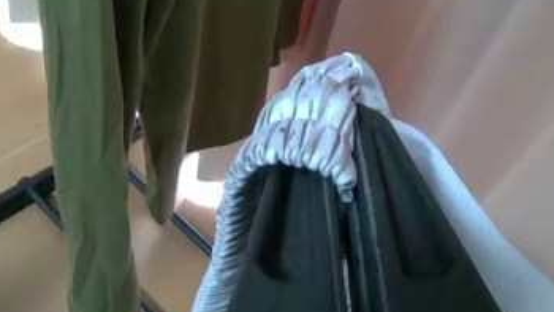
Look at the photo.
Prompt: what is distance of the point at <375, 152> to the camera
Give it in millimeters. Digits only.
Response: 108

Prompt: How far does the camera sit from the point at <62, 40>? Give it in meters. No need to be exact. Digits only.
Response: 0.30

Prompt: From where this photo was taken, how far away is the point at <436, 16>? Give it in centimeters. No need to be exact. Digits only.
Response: 53

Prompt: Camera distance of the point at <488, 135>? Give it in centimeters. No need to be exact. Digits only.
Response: 58

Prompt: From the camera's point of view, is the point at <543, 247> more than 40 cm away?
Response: Yes.

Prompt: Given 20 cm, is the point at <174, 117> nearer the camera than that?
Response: No.

